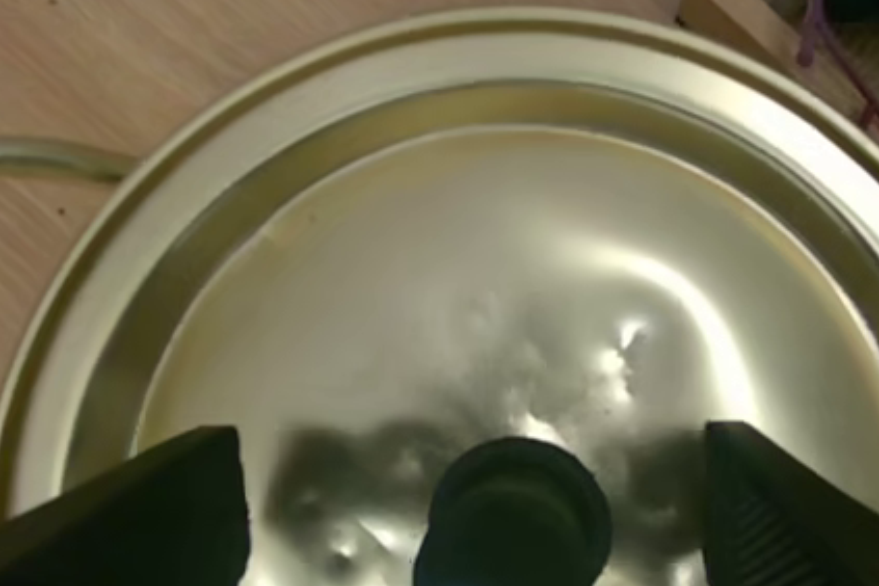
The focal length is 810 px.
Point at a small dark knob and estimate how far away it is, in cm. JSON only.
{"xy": [514, 553], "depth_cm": 10.1}
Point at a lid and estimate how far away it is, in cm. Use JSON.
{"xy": [582, 233], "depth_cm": 13.4}
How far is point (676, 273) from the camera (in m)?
0.134
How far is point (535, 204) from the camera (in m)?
0.136
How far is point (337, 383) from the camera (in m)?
0.133
